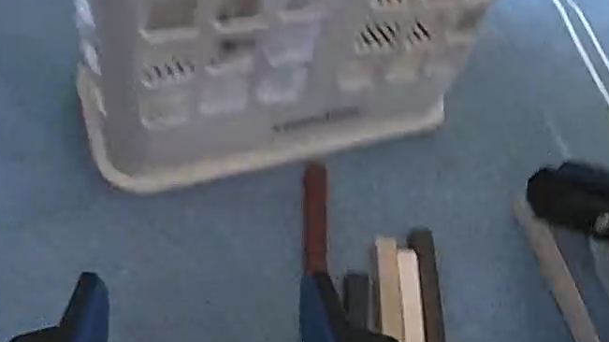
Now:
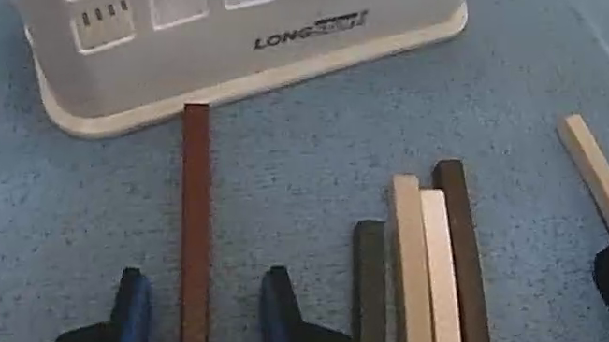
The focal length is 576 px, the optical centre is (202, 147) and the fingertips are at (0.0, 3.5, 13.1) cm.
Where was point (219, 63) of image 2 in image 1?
[244, 140]
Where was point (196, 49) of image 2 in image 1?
[228, 128]
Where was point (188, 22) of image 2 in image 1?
[229, 109]
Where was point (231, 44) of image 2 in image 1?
[255, 126]
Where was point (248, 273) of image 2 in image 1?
[258, 310]
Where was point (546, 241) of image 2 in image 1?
[499, 298]
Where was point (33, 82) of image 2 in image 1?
[86, 142]
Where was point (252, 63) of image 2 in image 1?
[270, 142]
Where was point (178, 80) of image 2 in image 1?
[210, 151]
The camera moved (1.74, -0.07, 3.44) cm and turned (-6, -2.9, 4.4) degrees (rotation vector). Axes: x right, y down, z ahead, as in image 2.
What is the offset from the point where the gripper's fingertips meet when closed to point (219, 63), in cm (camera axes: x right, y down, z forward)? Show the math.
Same point in image 1: (244, 140)
Lens distortion: small
Corrected for the turn = (244, 140) rotated by (6, 2.9, -4.4) degrees = (271, 75)
Parallax in x = 271 - 219 = 52 px
Pixels from centre = 271 - 202 = 69 px
Depth = (focal length * move right - pixels from centre * move ahead) / parallax = (576 * 1.74 - 69 * 3.44) / 52 = (1002.24 - 237.36) / 52 = 764.88 / 52 = 14.7 cm
Right of the camera = (x - centre x) * depth / focal length = (219 - 202) * 14.7 / 576 = 0.4 cm
Down from the camera = (y - centre y) * depth / focal length = (63 - 147) * 14.7 / 576 = -2.1 cm
Offset = (right, down, depth) - fingertips = (0.4, -2.1, 14.7) - (0.0, 3.5, 13.1) = (0.4, -5.6, 1.6) cm
Between the fingers? no
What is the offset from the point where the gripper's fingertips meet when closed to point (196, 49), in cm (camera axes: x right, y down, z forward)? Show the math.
Same point in image 1: (228, 128)
Lens distortion: small
Corrected for the turn = (228, 128) rotated by (6, 2.9, -4.4) degrees = (254, 64)
Parallax in x = 254 - 196 = 58 px
Pixels from centre = 254 - 202 = 52 px
Depth = (focal length * move right - pixels from centre * move ahead) / parallax = (576 * 1.74 - 52 * 3.44) / 58 = (1002.24 - 178.88) / 58 = 823.36 / 58 = 14.2 cm
Right of the camera = (x - centre x) * depth / focal length = (196 - 202) * 14.2 / 576 = -0.1 cm
Down from the camera = (y - centre y) * depth / focal length = (49 - 147) * 14.2 / 576 = -2.4 cm
Offset = (right, down, depth) - fingertips = (-0.1, -2.4, 14.2) - (0.0, 3.5, 13.1) = (-0.1, -5.9, 1.1) cm
Between the fingers? no
